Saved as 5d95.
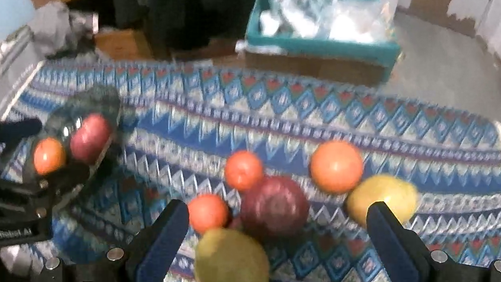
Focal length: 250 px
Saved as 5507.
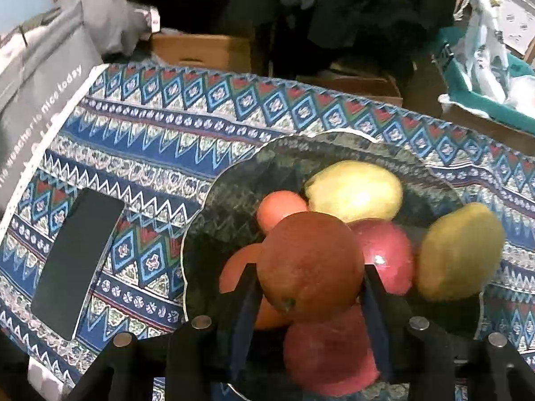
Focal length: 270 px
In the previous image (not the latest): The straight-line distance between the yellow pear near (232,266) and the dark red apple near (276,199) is three inches.
